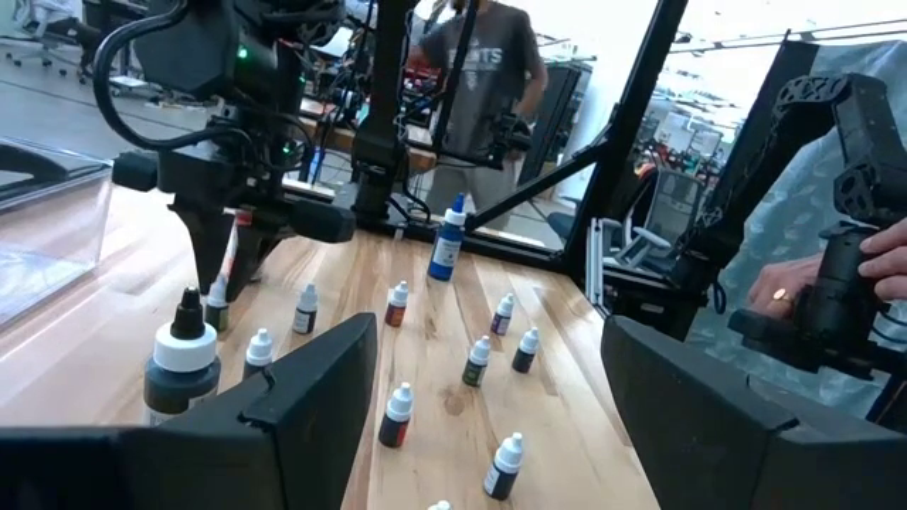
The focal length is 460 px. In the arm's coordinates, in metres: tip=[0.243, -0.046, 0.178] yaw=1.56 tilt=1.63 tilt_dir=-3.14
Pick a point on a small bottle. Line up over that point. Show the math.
Small bottle: pixel (394, 424)
Spot straight below the gripper: below the image
Offset right in the image: about -0.010 m
Offset up in the image: about 0.170 m
Image right, in the arm's axes = (cos(yaw), sin(yaw)) = (cos(1.56), sin(1.56)) = (0.011, 1.000)
Image up, in the arm's axes = (-sin(yaw), cos(yaw)) = (-1.000, 0.011)
Move = offset right * image right + offset up * image up = -0.010 * (0.011, 1.000) + 0.170 * (-1.000, 0.011) = (-0.170, -0.008) m
New position = tip + move = (0.243, -0.046) + (-0.170, -0.008) = (0.073, -0.054) m
Distance to move = sqrt((-0.170)^2 + (-0.008)^2) = 0.170 m
Lined up before moving (within 0.02 m)? 0.170 >= 0.02, so no
